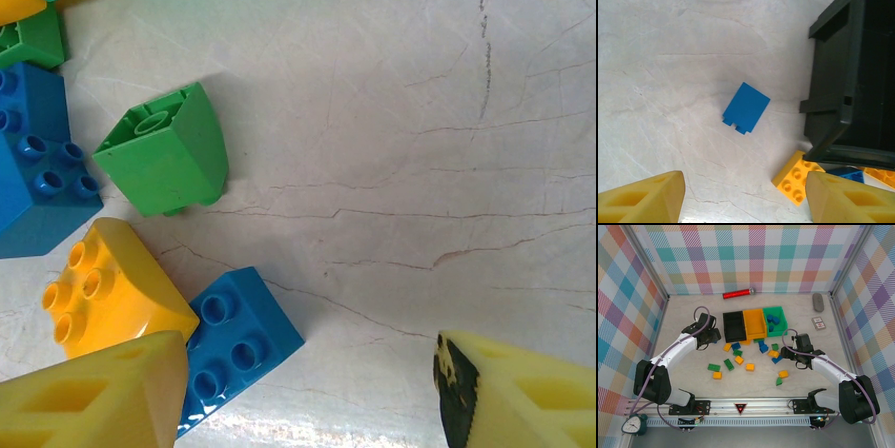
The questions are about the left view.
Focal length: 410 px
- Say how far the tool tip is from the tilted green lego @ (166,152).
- 7.4 cm.
